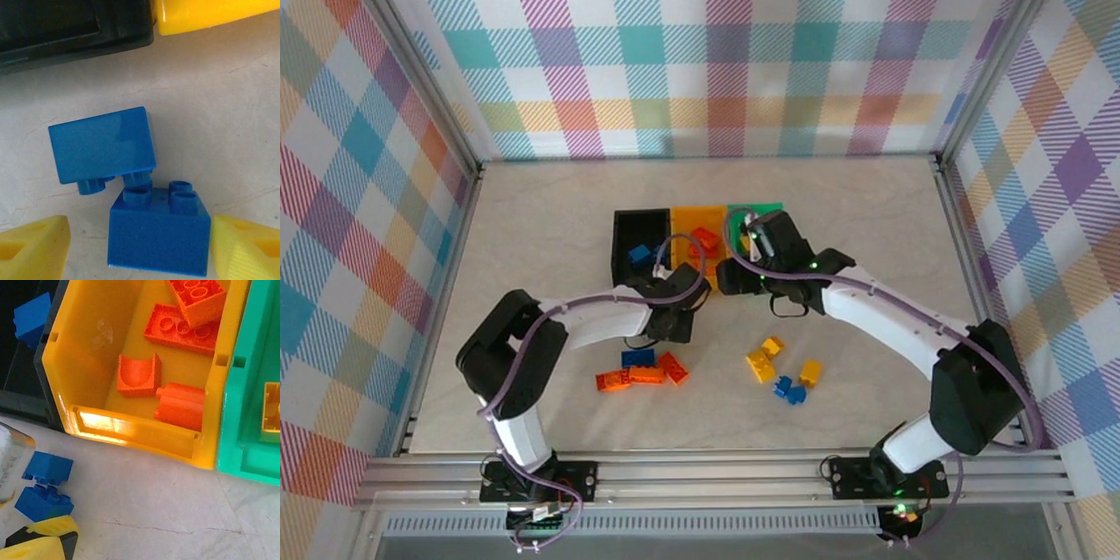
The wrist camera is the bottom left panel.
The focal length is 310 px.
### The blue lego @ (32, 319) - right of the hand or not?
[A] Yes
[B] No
B

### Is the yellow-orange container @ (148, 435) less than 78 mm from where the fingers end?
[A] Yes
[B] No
B

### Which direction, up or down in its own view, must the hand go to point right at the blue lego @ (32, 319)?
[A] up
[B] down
A

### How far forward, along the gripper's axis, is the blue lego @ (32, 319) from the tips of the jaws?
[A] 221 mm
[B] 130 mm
A

